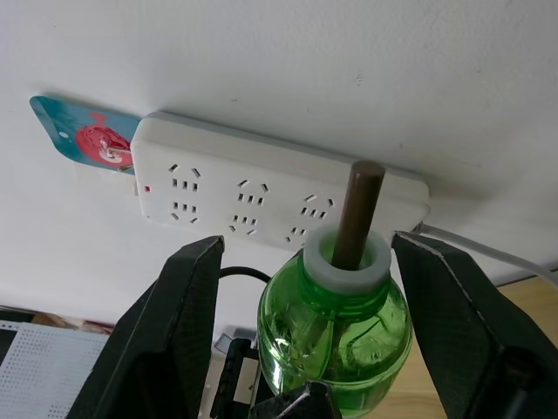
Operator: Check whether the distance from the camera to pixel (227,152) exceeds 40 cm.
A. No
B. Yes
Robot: A.
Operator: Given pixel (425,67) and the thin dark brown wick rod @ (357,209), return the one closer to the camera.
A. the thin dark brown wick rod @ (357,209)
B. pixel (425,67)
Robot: A.
